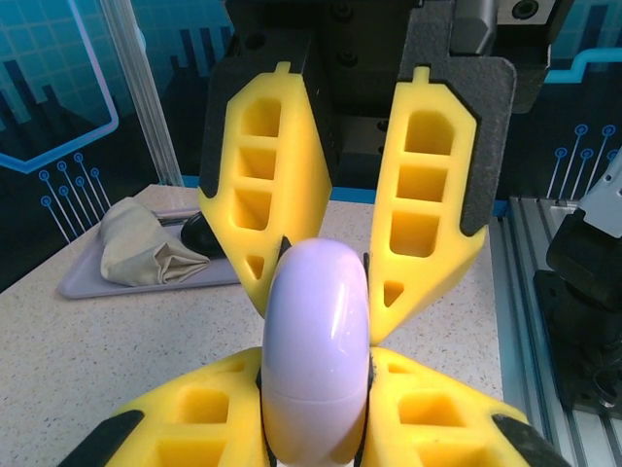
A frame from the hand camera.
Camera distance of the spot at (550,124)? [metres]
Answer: Around 0.596 metres.
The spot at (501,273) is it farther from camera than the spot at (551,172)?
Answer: No.
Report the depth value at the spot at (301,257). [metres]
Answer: Around 0.072 metres.
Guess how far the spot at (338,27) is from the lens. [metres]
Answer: Around 0.104 metres.
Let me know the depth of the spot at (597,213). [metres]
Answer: Around 0.336 metres.
